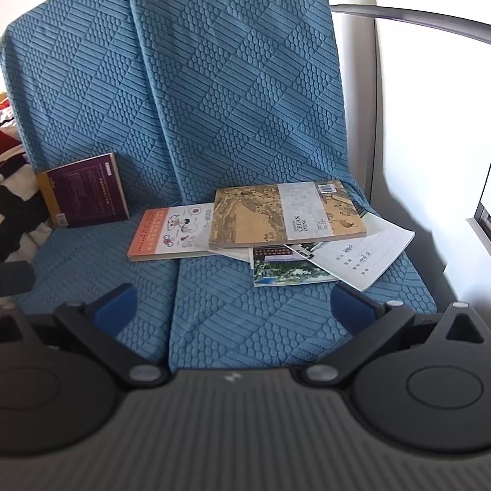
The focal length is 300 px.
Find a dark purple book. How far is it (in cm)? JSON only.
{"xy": [83, 192], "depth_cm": 61.2}
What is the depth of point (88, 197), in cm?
61.5
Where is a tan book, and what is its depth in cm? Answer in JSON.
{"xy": [291, 212], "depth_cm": 51.3}
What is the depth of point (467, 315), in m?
0.068
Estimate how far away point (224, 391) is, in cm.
5.2
